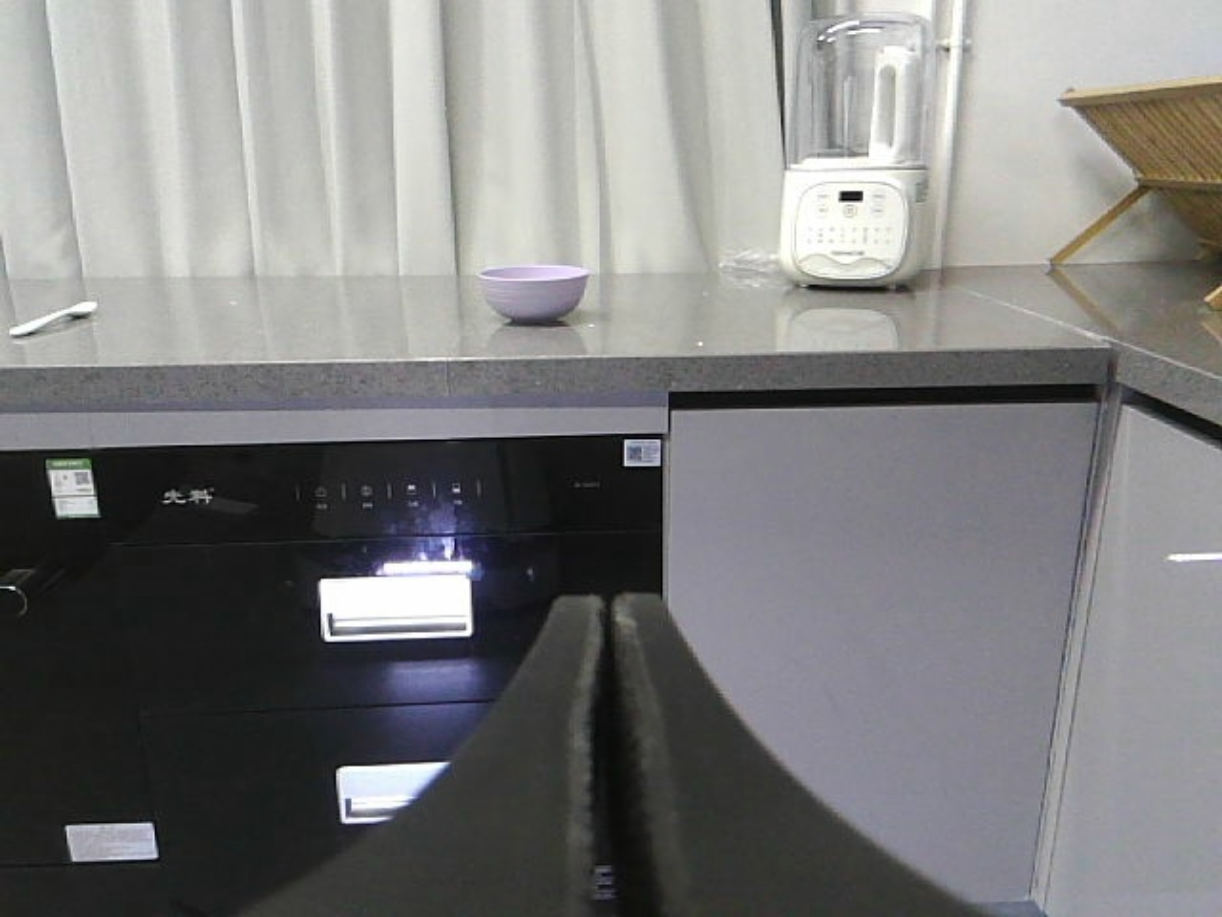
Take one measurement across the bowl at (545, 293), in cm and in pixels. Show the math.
True size ≈ 11.6 cm
Edge pixels: (484, 293), (583, 293)
Apparent size = 583 - 484 = 99 px
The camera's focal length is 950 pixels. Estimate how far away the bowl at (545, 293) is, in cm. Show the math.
Depth = focal length · true size / apparent size = 950 · 11.6 / 99 = 111.3 cm
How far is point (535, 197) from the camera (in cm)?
154.0
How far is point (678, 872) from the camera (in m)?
0.063
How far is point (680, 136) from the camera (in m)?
1.520
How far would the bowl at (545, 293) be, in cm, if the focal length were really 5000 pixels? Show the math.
Depth = focal length · true size / apparent size = 5000 · 11.6 / 99 = 585.9 cm
